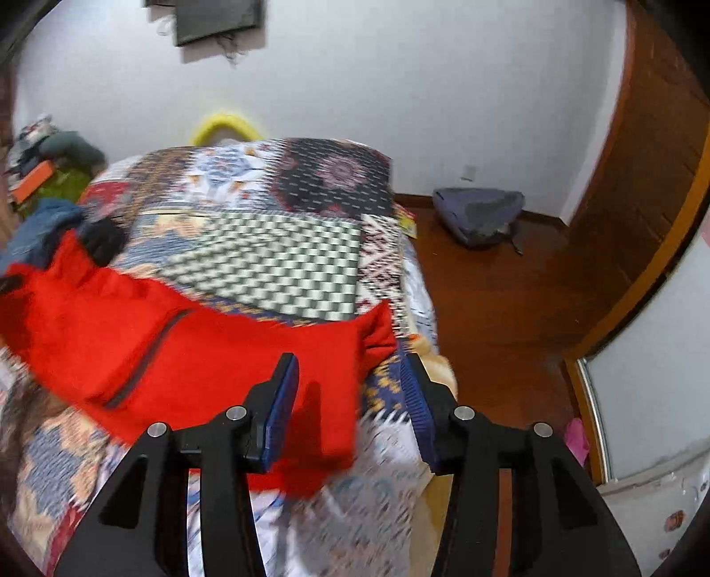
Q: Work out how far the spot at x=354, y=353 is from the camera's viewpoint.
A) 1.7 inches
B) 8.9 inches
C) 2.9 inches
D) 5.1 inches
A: B) 8.9 inches
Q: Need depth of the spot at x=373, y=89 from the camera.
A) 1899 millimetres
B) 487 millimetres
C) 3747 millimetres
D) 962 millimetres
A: D) 962 millimetres
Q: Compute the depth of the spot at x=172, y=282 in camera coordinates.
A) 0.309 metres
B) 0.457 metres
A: A) 0.309 metres
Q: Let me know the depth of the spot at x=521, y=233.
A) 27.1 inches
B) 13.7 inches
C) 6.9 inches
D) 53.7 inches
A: D) 53.7 inches
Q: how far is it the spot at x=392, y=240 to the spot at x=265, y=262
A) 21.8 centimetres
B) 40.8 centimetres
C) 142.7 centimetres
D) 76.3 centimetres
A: A) 21.8 centimetres
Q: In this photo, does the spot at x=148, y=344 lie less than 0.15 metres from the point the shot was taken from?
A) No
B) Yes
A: A) No
